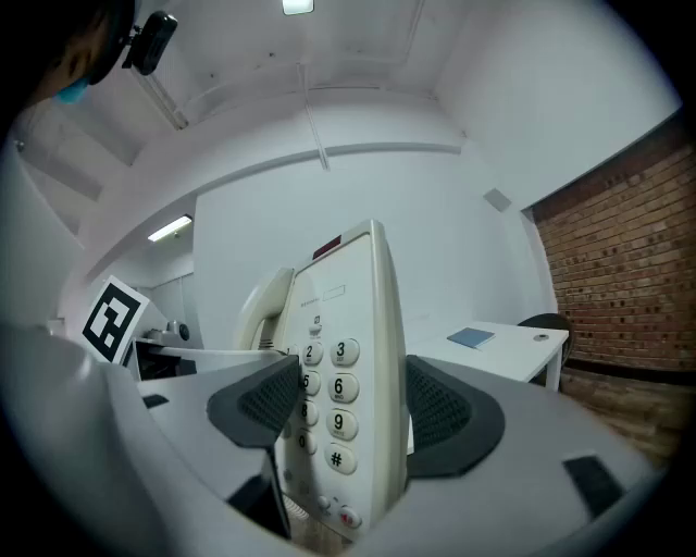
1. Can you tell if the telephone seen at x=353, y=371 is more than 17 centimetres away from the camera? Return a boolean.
false
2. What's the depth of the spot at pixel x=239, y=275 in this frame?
87.4 centimetres
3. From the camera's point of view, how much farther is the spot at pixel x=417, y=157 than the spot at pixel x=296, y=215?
14.8 centimetres
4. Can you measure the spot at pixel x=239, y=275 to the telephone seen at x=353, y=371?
103.8 centimetres
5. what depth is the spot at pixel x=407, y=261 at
95.5 centimetres
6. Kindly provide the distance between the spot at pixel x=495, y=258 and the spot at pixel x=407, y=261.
77.6 centimetres
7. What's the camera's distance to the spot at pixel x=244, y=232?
91.3 centimetres
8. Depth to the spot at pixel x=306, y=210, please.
95.8 centimetres
